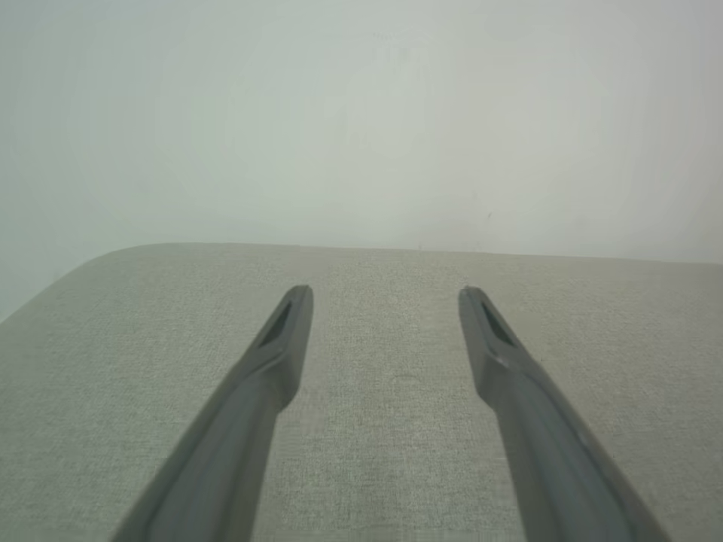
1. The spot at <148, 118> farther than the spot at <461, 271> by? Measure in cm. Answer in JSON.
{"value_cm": 14.5}
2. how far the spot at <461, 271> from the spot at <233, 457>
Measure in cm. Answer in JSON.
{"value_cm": 38.0}
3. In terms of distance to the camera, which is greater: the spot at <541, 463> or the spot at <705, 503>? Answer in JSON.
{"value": "spot at <705, 503>"}
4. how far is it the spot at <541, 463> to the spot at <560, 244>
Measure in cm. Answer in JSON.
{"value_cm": 71.3}
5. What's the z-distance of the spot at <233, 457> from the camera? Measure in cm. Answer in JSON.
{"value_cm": 6.2}
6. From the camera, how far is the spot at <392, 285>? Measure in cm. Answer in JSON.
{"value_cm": 37.6}
